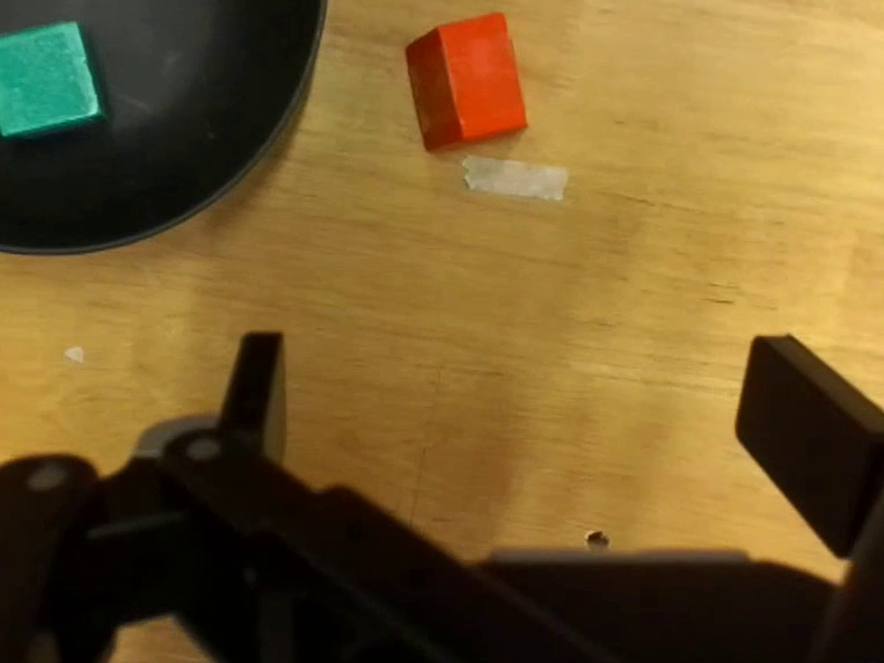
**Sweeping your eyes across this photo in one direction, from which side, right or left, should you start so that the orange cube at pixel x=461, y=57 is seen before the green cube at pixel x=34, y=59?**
right

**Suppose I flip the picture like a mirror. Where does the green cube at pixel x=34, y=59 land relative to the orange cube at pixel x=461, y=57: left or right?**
right

